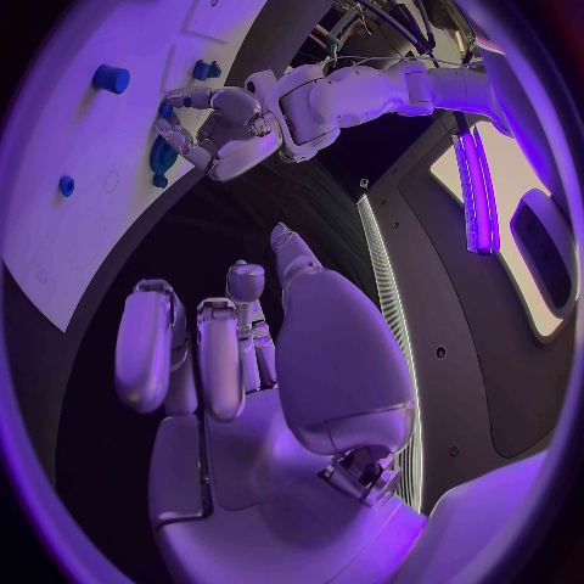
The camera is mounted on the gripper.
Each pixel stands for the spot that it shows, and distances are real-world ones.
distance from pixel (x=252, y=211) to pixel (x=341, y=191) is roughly 6.9 feet
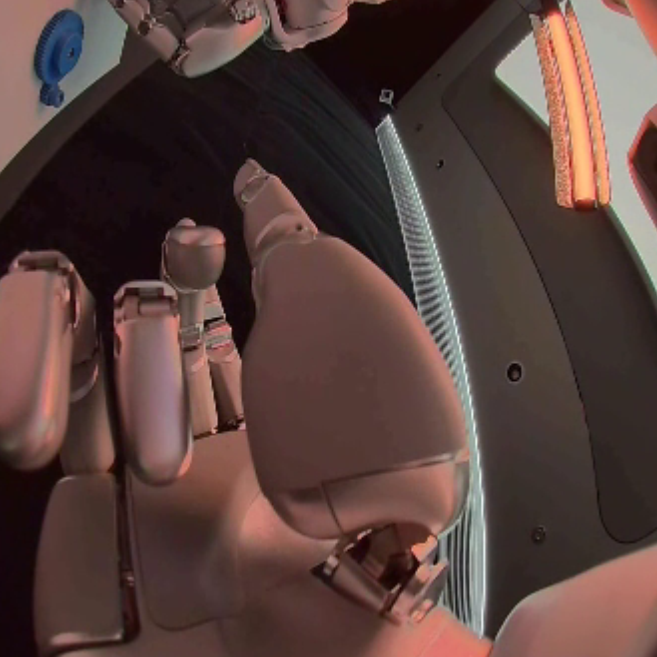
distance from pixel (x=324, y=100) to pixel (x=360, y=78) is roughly 2.9 feet
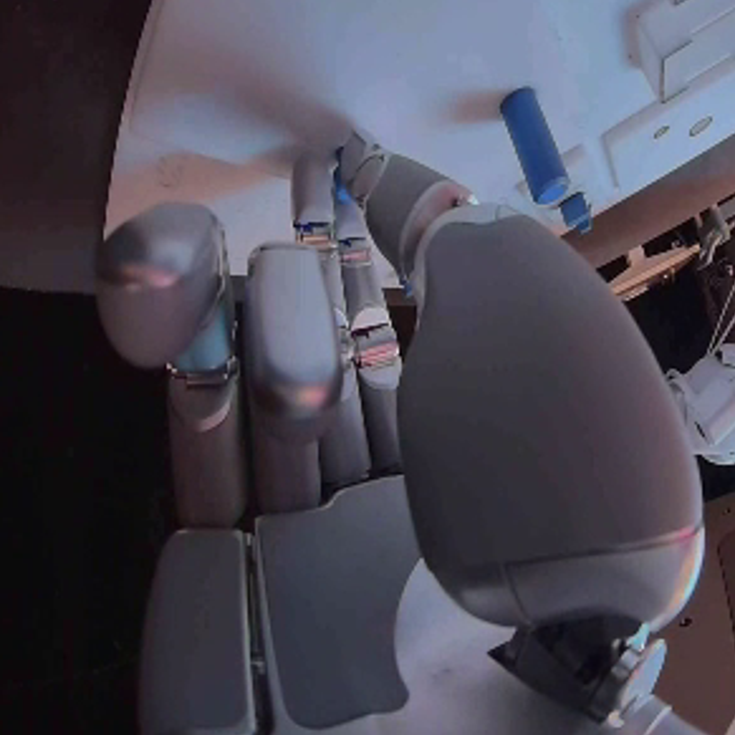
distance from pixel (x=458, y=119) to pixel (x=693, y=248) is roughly 5.3 feet
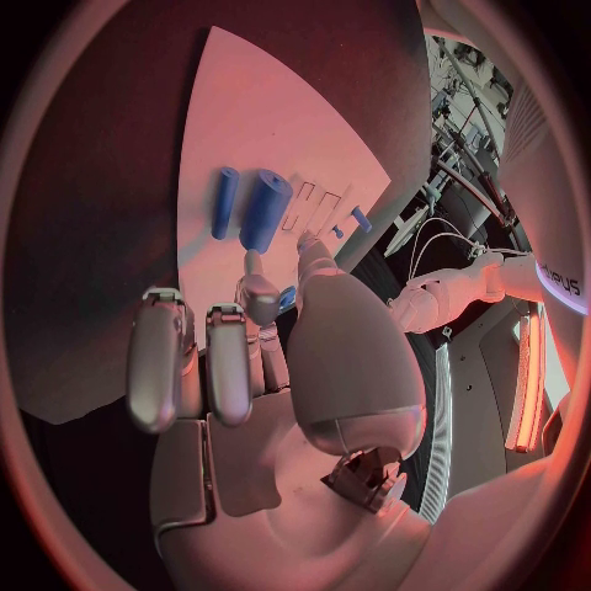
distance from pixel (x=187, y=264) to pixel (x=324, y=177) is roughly 0.6 feet
